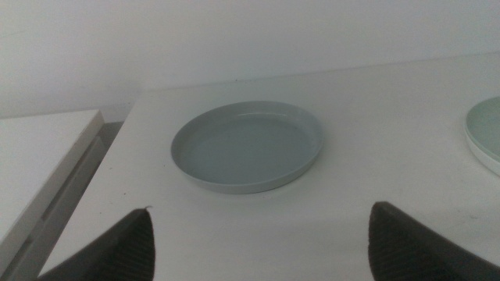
how far do I still have to push forward to be even with the grey-blue bowl at 249,146
No need to be exact.
~12in
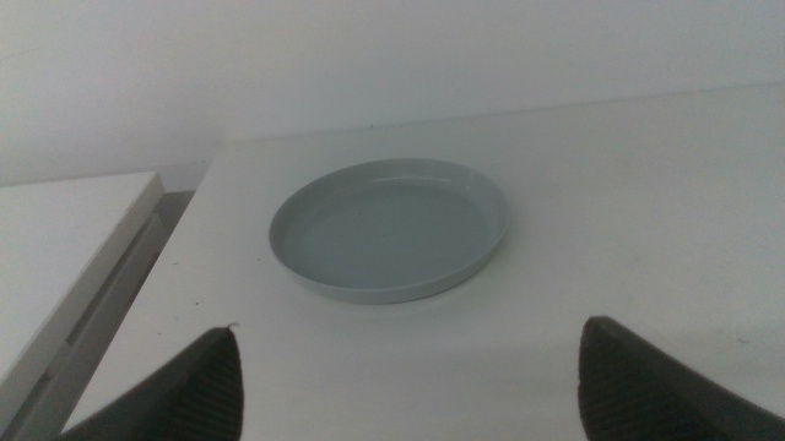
how far do I still have to push forward to be even with the grey-blue bowl at 390,229
No need to be exact.
~12in
